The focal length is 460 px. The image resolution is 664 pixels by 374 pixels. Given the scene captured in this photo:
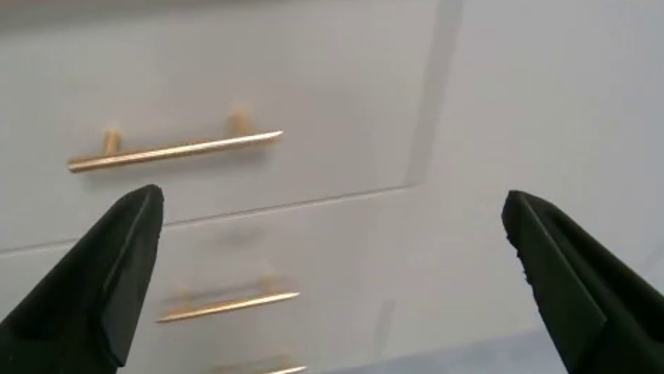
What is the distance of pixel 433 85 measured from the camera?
357 mm

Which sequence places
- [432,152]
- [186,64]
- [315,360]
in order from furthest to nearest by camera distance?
[315,360] > [432,152] > [186,64]

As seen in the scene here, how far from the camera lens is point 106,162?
315 millimetres

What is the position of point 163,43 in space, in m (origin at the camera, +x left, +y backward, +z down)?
(0.101, -0.277, -0.086)

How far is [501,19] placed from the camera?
0.327m

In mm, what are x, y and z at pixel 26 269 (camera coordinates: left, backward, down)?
(267, -384, 72)

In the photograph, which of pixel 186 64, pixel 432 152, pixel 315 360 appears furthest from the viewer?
pixel 315 360

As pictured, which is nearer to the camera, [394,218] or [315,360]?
[394,218]

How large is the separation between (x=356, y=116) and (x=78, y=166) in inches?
7.97

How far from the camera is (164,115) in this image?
1.032 feet

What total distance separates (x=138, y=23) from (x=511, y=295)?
58.1 cm

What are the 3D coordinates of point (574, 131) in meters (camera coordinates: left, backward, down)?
(-0.213, -0.428, -0.049)

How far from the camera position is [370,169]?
404 mm

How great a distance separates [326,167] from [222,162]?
86 millimetres

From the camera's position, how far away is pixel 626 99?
0.414 meters

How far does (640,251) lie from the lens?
2.094ft

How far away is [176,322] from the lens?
0.502 meters

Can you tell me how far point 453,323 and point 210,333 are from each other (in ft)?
1.144

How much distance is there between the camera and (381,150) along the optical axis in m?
0.393

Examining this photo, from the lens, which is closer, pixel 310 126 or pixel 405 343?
pixel 310 126

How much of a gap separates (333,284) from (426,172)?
17.6cm

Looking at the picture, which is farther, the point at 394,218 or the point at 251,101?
the point at 394,218

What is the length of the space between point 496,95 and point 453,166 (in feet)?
0.245
